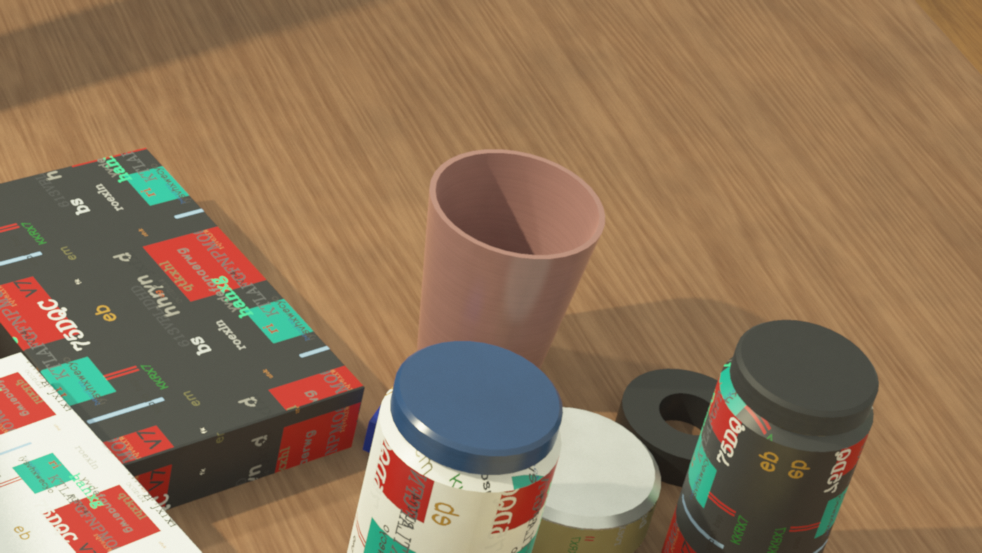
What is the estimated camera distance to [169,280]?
127.8 centimetres

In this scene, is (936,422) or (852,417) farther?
(936,422)

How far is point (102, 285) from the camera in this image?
1264 millimetres

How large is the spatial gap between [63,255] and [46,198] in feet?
0.150

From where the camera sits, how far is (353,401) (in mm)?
1246

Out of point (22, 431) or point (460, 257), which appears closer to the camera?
point (22, 431)

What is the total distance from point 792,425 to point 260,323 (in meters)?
0.280

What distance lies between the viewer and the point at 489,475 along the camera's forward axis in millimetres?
1102

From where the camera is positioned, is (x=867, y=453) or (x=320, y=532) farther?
(x=867, y=453)

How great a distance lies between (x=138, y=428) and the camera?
46.80 inches

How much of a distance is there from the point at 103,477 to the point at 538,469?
191 mm

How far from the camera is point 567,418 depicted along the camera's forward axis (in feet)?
4.150

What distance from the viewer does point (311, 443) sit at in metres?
1.246

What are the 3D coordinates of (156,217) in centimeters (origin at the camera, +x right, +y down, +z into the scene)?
(-17.1, -3.0, 131.5)

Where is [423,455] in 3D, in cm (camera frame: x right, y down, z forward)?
(-2.9, 7.7, 110.3)

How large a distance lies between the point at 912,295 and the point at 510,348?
0.968 feet

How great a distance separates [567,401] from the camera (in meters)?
1.331

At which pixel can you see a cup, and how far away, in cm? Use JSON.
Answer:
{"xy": [495, 278], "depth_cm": 124.7}
